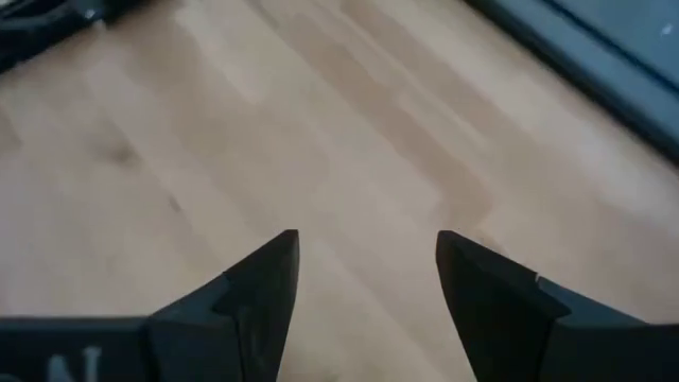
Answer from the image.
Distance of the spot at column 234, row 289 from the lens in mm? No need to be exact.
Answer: 69
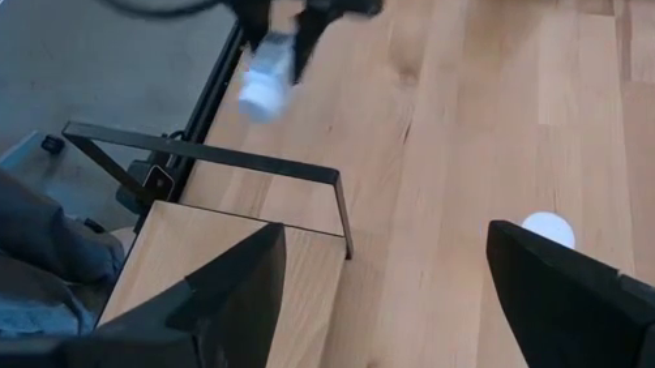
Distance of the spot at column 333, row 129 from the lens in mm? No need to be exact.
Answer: 498
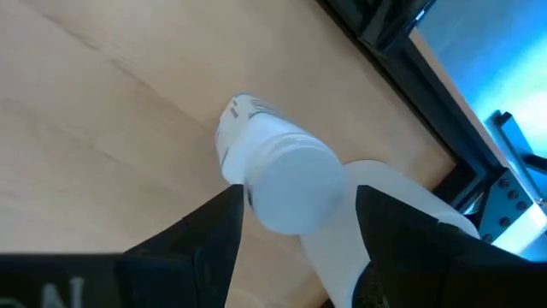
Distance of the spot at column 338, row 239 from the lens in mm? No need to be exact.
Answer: 170
